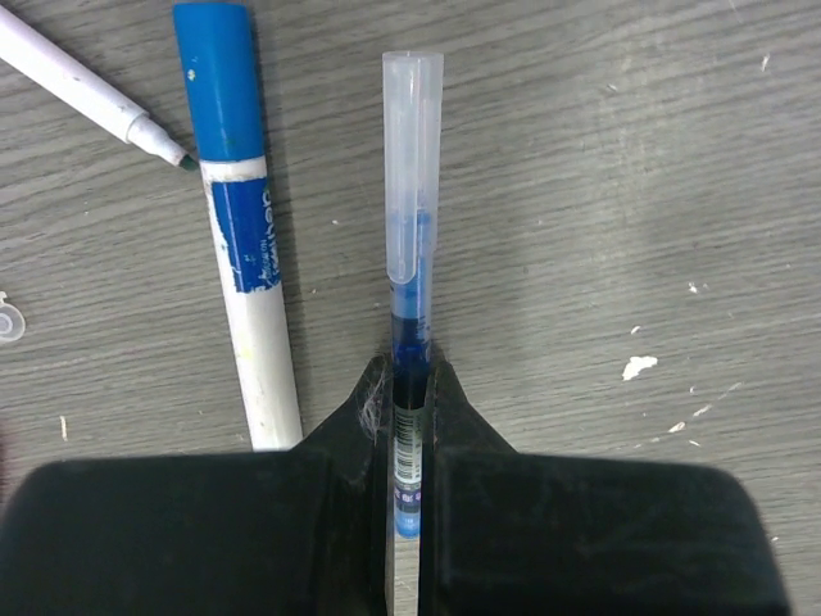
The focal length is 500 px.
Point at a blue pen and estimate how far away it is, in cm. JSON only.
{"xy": [212, 28], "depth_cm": 10.1}
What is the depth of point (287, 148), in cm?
12.3
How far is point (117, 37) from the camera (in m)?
0.113
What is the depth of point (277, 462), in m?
0.037
